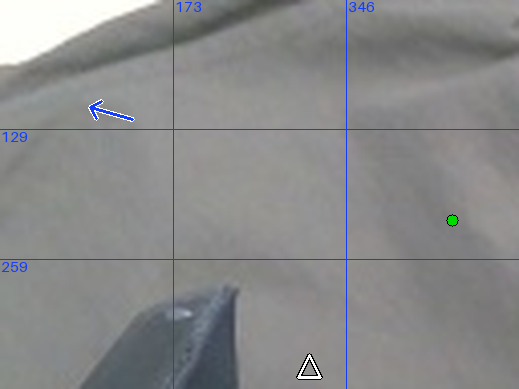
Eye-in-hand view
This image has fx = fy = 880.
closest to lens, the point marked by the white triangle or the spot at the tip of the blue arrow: point marked by the white triangle
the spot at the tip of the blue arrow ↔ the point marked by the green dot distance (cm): 10.1
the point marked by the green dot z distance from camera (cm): 19.5
